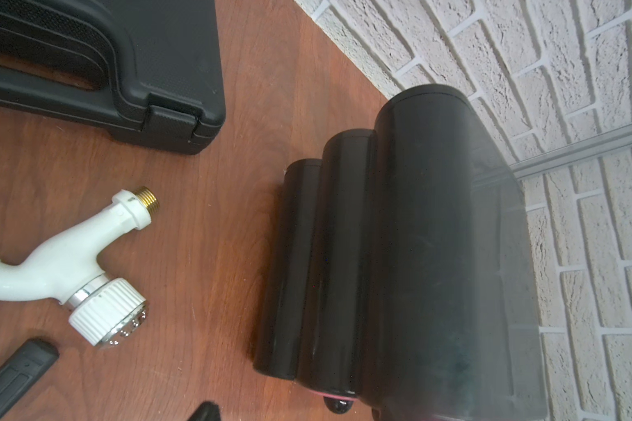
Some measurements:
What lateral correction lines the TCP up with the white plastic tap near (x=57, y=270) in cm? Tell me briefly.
Approximately 14.4 centimeters left.
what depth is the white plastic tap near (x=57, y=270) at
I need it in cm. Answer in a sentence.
It's roughly 16.1 centimeters from the lens.
